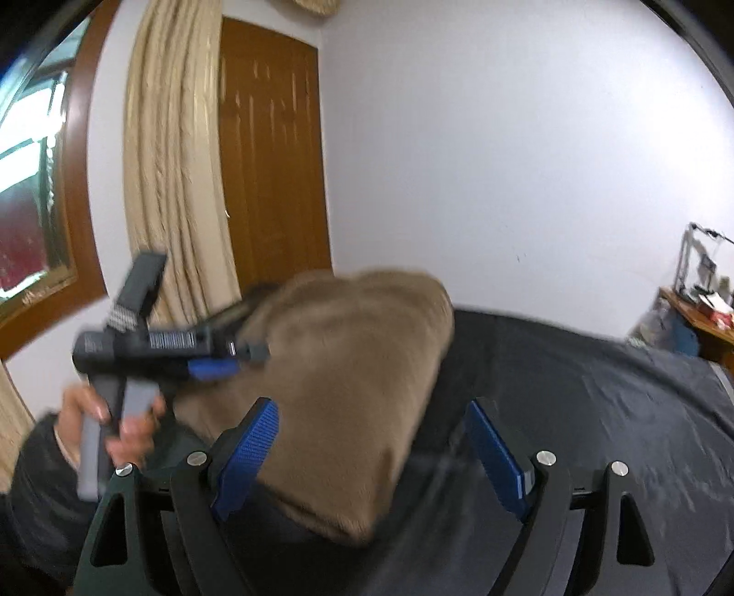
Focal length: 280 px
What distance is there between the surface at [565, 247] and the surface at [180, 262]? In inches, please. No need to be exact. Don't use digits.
Seventy-three inches.
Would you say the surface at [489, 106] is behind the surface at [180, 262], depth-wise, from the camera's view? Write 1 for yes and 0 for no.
1
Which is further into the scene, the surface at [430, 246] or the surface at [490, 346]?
The surface at [430, 246].
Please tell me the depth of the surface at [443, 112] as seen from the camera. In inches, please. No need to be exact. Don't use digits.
Forty-nine inches.
